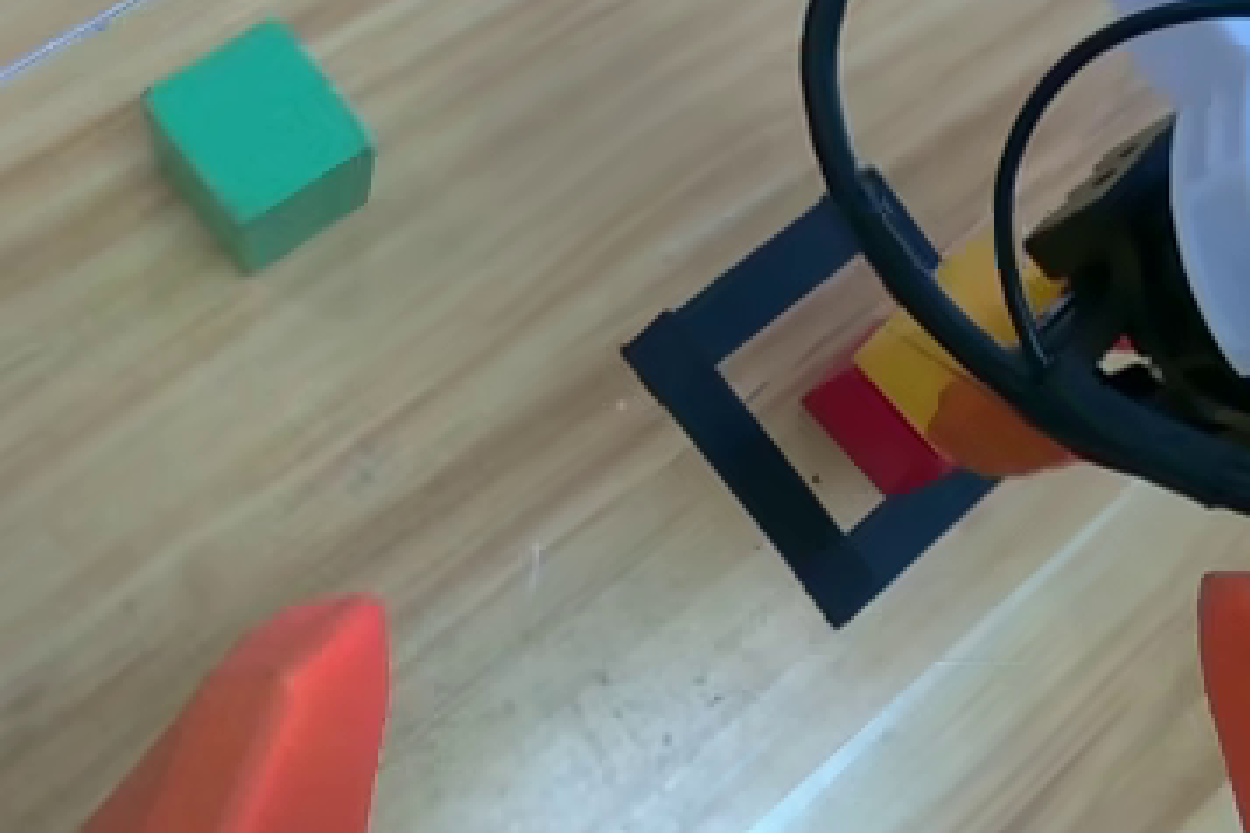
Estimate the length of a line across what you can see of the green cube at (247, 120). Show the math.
Real size ≈ 4.8 cm
Edge pixels: (207, 58), (317, 229)
Size in pixels = √((317 - 207)² + (229 - 58)²) = 203 px
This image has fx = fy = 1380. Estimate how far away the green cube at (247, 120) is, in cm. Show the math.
Depth = focal length × real size / size in pixels = 1380 × 4.8 / 203 = 32.6 cm
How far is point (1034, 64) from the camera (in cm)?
44.7
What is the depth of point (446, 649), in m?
0.374
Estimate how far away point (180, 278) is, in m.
0.367
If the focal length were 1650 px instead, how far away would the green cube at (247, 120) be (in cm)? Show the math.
Depth = focal length × real size / size in pixels = 1650 × 4.8 / 203 = 39.0 cm
